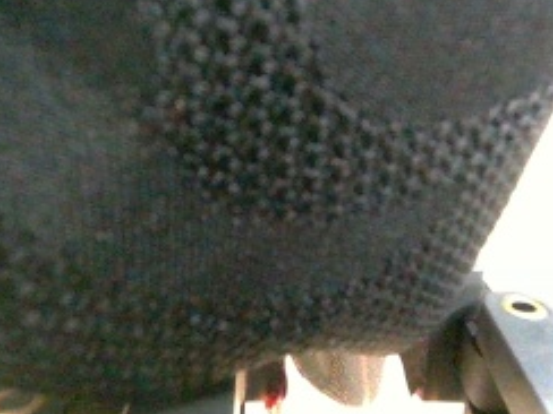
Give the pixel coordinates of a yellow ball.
I can't tell, because I don't see any yellow ball.
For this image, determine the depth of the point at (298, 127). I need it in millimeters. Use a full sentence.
The camera's distance to the point at (298, 127) comes out to 48 mm.
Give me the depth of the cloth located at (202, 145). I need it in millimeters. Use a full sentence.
The cloth located at (202, 145) appears at a camera distance of 47 mm.
